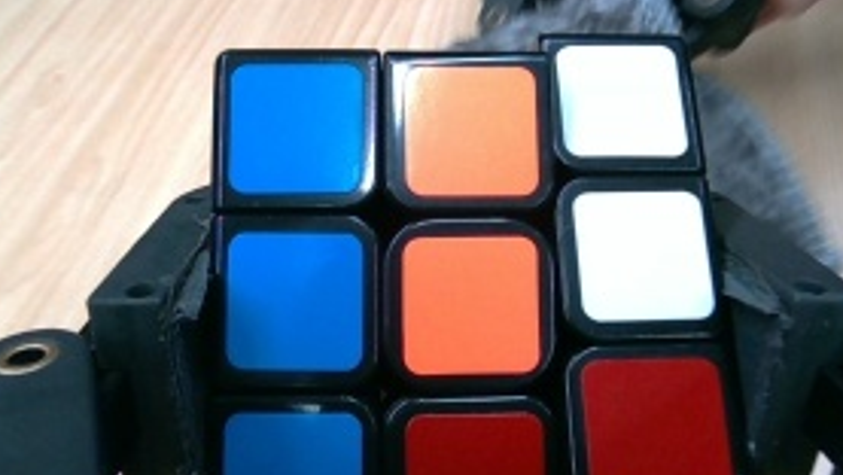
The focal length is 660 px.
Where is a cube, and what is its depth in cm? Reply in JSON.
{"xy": [467, 306], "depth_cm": 8.1}
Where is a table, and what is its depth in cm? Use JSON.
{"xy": [59, 77], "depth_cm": 36.8}
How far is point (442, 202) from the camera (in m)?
0.084
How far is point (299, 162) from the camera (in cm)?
8.5
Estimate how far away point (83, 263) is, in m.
0.277
